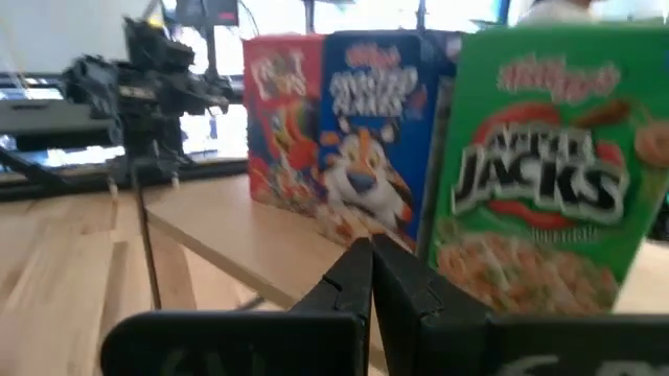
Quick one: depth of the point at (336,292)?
It's roughly 6.6 centimeters from the lens.
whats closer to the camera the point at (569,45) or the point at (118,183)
The point at (569,45), it seems.
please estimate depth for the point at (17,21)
About 234.7 centimeters.
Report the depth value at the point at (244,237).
I'd estimate 21.6 centimeters.
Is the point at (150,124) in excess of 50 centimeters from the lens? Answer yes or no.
Yes.
